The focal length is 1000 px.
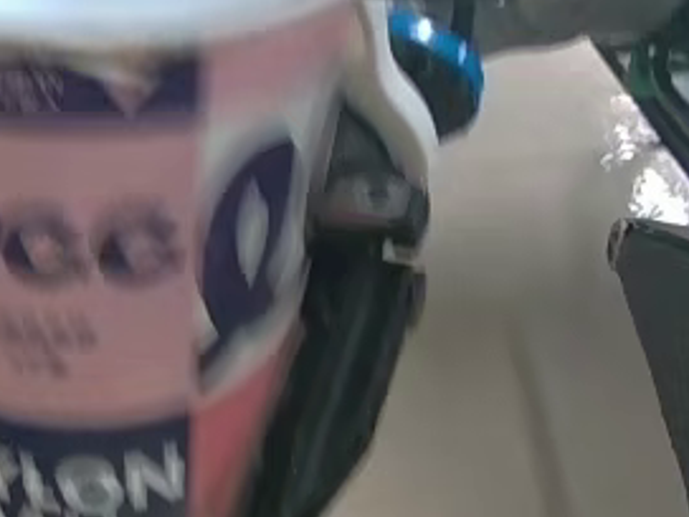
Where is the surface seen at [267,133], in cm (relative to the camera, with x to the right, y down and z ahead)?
(-0.9, -1.5, 12.1)

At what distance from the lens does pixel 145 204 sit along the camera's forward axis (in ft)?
0.373

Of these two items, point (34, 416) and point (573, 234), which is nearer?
point (34, 416)

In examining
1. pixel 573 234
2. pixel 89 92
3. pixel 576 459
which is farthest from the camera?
pixel 573 234

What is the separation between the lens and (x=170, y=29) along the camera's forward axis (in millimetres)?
105

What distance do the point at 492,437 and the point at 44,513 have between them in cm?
14.2

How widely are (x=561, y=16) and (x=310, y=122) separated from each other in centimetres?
18.1

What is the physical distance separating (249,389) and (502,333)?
16.0 centimetres

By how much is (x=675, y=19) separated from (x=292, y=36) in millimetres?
221

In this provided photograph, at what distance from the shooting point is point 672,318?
3.78 inches

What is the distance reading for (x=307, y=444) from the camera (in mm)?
160

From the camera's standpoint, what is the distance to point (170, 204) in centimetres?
11.6

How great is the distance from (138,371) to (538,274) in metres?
0.213

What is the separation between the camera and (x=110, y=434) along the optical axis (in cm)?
12.9

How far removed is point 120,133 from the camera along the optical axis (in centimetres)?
10.8

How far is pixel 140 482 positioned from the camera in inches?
5.35

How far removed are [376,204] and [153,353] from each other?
75 millimetres

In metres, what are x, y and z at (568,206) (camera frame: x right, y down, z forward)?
(0.076, -0.018, 0.358)

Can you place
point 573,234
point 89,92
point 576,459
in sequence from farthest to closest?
point 573,234
point 576,459
point 89,92

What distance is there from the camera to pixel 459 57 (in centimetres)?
23.6

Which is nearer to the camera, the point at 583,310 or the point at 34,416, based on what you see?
the point at 34,416

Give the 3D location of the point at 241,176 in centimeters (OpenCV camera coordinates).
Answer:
(-1.3, -1.0, 12.1)
